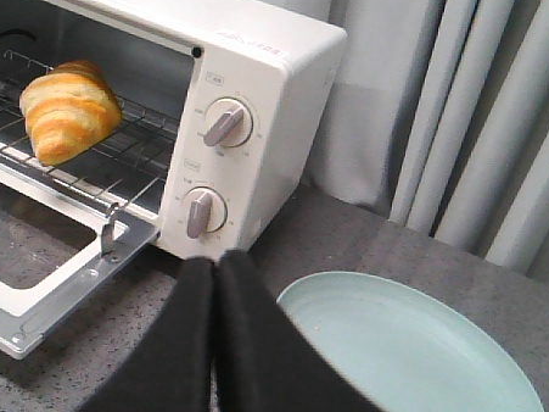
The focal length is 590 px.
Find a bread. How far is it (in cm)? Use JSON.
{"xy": [71, 111], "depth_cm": 48.9}
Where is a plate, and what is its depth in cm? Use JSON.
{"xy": [409, 356], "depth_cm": 48.2}
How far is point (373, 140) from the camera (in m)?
0.722
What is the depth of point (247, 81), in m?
0.426
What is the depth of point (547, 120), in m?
0.652
